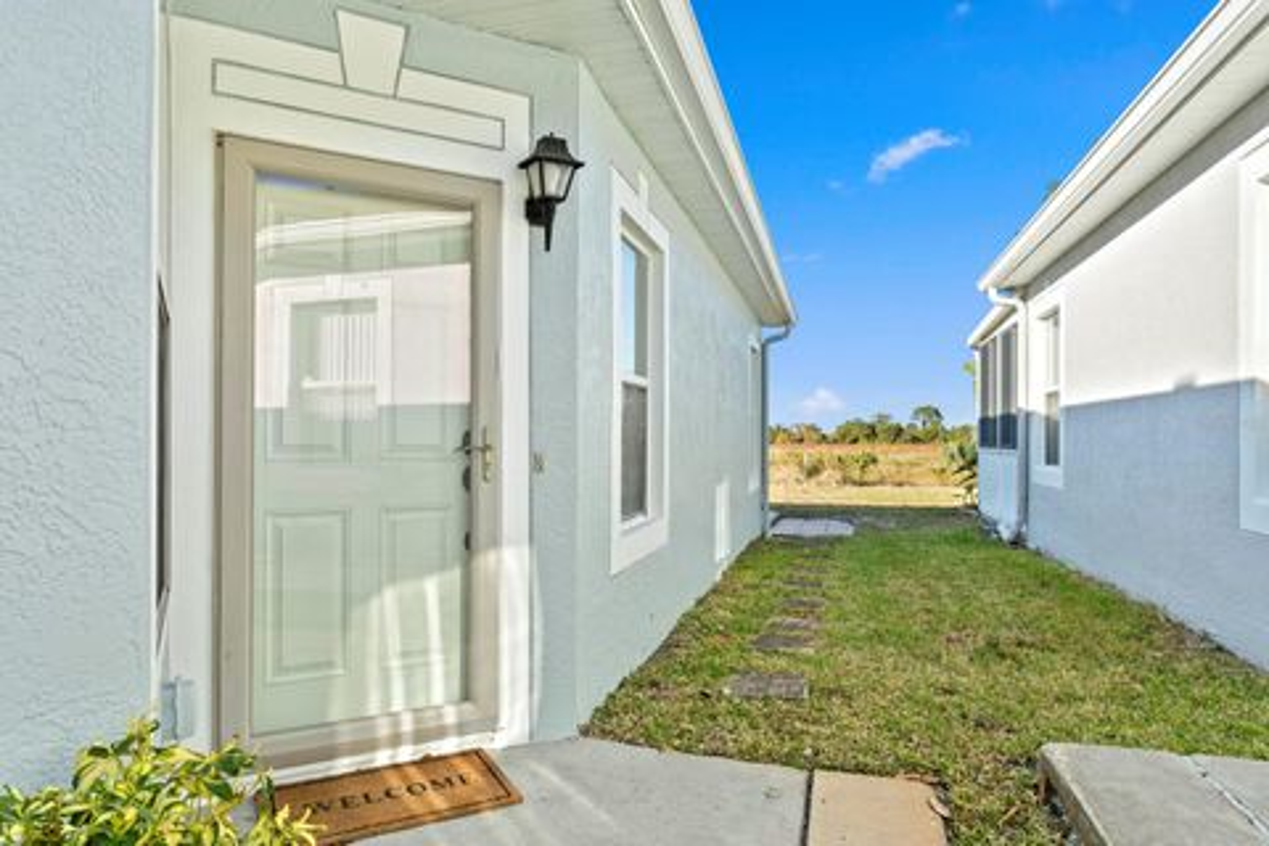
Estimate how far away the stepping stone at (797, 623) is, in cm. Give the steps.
Opposite edges: (769, 622), (819, 624)
Actual size ~ 34.3 cm
Apparent size = sqrt((819 - 769)**2 + (624 - 622)**2) = 50 px
Focal length ~ 790 px
Distance = focal length * actual size / apparent size = 790 * 34.3 / 50 = 541.9 cm
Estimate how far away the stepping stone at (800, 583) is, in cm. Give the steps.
Opposite edges: (784, 582), (822, 584)
Actual size ~ 33.5 cm
Apparent size = sqrt((822 - 784)**2 + (584 - 582)**2) = 38 px
Distance = focal length * actual size / apparent size = 790 * 33.5 / 38 = 696.4 cm
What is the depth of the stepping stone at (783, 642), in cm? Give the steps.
Opposite edges: (752, 642), (812, 642)
Actual size ~ 36.3 cm
Apparent size = 812 - 752 = 60 px
Distance = focal length * actual size / apparent size = 790 * 36.3 / 60 = 477.9 cm
